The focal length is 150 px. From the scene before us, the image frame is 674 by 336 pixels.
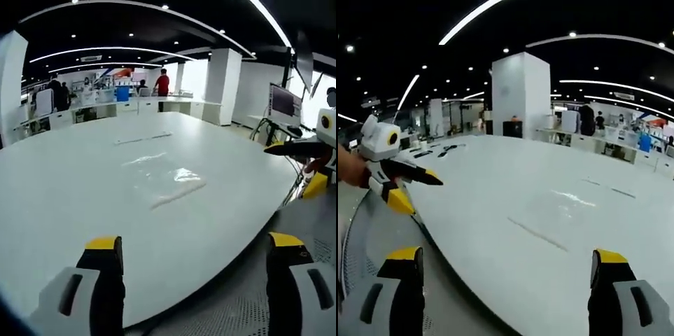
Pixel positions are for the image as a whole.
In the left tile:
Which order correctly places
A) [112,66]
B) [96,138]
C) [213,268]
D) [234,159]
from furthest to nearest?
[112,66]
[96,138]
[234,159]
[213,268]

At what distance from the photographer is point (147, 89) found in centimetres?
398.2

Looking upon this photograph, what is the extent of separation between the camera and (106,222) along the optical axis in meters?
0.263

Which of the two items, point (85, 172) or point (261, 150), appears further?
point (261, 150)

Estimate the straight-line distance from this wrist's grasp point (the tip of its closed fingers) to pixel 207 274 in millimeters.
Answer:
132

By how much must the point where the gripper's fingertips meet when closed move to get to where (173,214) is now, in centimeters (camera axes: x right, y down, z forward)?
(-0.8, 4.5, 17.0)

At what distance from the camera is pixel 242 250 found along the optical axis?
20.8 cm

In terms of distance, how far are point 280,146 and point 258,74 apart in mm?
5312

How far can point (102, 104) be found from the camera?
2158 millimetres

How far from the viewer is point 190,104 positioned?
10.059 ft

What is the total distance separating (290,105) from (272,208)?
0.850m

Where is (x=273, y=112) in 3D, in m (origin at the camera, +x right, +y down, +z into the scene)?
(0.629, -0.344, 0.688)

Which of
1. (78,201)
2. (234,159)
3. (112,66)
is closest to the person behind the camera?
(78,201)

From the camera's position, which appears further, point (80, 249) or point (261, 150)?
point (261, 150)

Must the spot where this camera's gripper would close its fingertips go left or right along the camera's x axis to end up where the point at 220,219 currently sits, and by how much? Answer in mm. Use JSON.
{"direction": "right", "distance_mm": 89}

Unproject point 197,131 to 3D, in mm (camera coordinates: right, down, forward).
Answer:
(170, -215, 833)

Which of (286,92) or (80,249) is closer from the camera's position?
(80,249)

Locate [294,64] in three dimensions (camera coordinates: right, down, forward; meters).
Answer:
(0.564, -0.503, 0.360)

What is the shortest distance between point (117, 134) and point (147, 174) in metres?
0.416

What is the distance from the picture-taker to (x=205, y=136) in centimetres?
76.2

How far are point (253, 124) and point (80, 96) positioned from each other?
4974 millimetres

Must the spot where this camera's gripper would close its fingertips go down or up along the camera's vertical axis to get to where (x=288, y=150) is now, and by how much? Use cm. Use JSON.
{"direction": "up", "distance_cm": 8.4}

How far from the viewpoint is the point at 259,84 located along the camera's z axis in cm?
362.3

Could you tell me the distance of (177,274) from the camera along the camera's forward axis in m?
0.181

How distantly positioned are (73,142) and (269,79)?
5275 mm

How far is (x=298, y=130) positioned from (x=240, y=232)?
670mm

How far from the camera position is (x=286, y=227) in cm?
19.9
